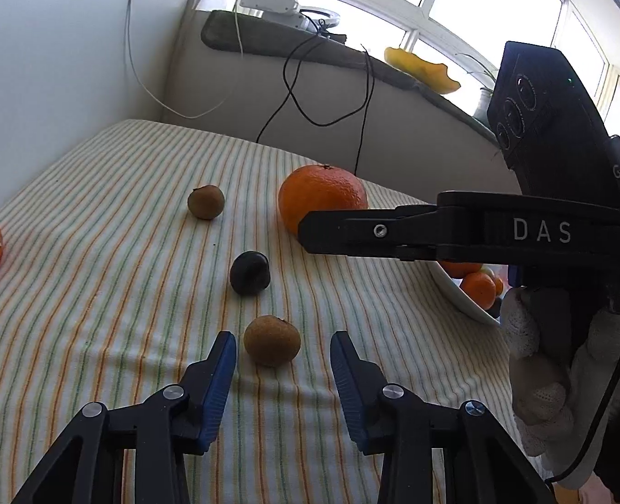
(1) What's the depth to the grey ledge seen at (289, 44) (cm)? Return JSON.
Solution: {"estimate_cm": 40.4}
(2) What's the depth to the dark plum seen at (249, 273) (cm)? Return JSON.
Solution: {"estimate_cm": 15.1}
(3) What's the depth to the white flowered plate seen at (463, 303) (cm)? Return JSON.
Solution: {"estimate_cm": 20.8}
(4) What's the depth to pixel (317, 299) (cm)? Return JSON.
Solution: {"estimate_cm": 17.6}
